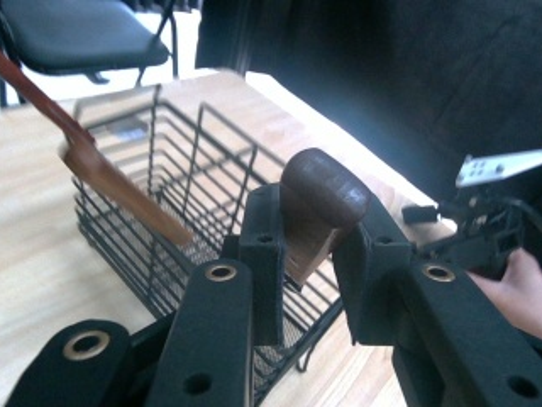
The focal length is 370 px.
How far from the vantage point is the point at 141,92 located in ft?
1.692

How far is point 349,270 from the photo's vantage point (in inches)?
3.41

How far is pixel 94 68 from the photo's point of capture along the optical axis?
88.1 cm

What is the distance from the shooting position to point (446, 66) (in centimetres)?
112.2

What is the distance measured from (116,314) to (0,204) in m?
0.155

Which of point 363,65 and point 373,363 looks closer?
point 373,363

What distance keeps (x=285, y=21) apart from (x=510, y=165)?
127.8cm

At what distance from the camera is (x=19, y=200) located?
1.108ft

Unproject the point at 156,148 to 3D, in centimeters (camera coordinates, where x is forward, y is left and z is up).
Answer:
(44.2, 13.7, 6.6)

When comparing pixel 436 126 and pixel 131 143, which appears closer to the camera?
pixel 131 143

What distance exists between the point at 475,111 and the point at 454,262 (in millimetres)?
933

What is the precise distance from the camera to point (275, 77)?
1.587 m

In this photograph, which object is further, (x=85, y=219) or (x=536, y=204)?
(x=536, y=204)

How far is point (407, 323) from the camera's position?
0.234 ft

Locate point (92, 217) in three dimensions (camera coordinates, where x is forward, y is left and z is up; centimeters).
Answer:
(30.5, 14.8, -1.2)

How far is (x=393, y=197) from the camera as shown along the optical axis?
50.6 cm

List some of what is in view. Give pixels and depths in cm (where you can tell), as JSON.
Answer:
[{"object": "basket", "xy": [170, 185]}, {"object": "brown wooden utensil handle", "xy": [322, 192], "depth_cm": 8.2}]

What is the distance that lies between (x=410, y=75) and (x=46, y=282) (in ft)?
3.974
